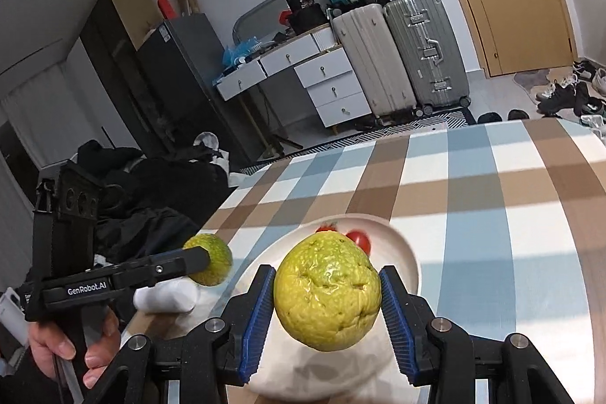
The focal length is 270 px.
**For a two-finger grasp, how wide is the bumpy yellow-green guava?**
Around 48mm, I'd say.

**How far away from the viewer does the bumpy yellow-green guava sit?**
Depth: 98mm.

